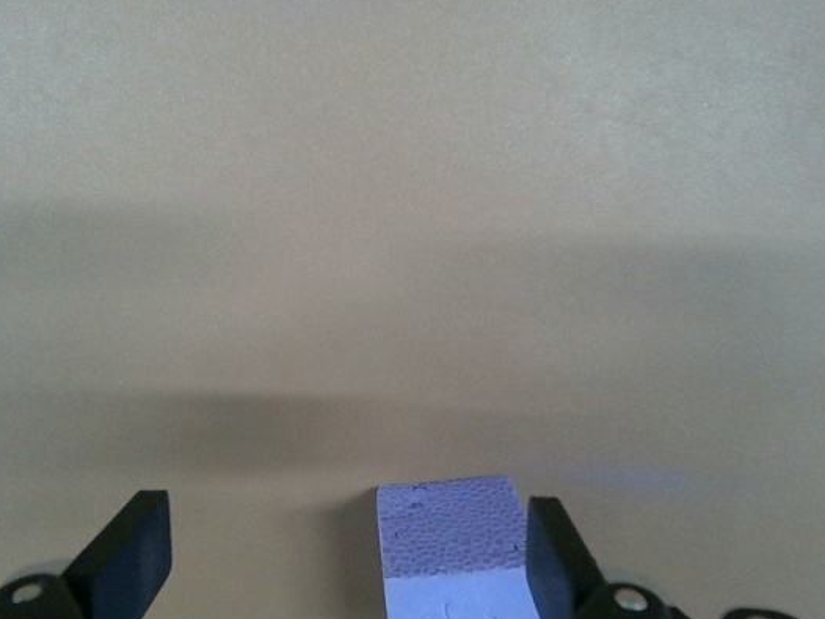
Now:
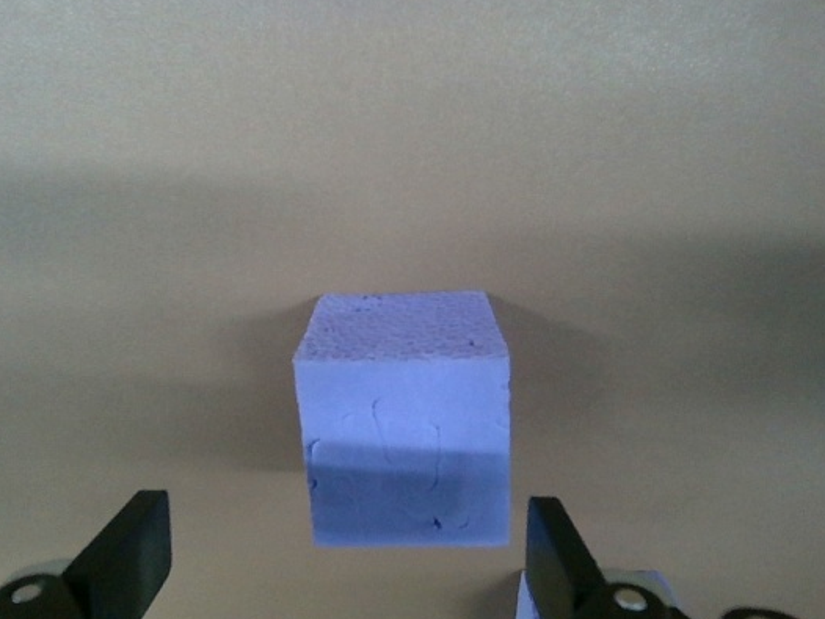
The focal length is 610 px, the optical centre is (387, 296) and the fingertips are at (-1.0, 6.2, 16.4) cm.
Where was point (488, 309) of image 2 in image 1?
[518, 501]
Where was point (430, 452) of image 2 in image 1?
out of view
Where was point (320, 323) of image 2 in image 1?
[389, 527]
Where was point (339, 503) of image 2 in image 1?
out of view
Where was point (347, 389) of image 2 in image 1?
[426, 599]
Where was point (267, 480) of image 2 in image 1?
out of view
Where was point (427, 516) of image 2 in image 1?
out of view
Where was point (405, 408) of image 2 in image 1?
[470, 607]
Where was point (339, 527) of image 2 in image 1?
out of view
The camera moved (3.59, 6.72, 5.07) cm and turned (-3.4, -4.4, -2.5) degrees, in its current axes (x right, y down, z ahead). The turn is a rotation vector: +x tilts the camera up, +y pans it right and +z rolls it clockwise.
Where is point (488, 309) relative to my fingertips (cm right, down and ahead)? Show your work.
Same point in image 1: (518, 501)
Lens distortion: small
Corrected for the turn = (518, 501) rotated by (3.4, 4.4, 2.5) degrees = (557, 471)
Parallax in y = 471 - 309 = 162 px
Pixels from centre = 471 - 296 = 175 px
Depth = (focal length * move down - pixels from centre * move ahead) / parallax = (610 * 6.72 - 175 * 5.07) / 162 = (4099.2 - 887.25) / 162 = 3211.95 / 162 = 19.8 cm
Right of the camera = (x - centre x) * depth / focal length = (488 - 387) * 19.8 / 610 = 3.3 cm
Down from the camera = (y - centre y) * depth / focal length = (309 - 296) * 19.8 / 610 = 0.4 cm
Offset = (right, down, depth) - fingertips = (3.3, 0.4, 19.8) - (-1.0, 6.2, 16.4) = (4.3, -5.8, 3.4) cm
If I closed now, would that point be between the fingertips? no
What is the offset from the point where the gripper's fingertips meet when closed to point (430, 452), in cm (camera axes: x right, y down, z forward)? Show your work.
Same point in image 1: out of view, so can't triangulate
Depth by eye ≈ 16.6 cm
Right of the camera = (x - centre x) * depth / focal length = (430 - 387) * 16.6 / 610 = 1.2 cm
Down from the camera = (y - centre y) * depth / focal length = (452 - 296) * 16.6 / 610 = 4.2 cm
Offset = (right, down, depth) - fingertips = (1.2, 4.2, 16.6) - (-1.0, 6.2, 16.4) = (2.2, -2.0, 0.2) cm
If I closed now, would that point be between the fingertips? no
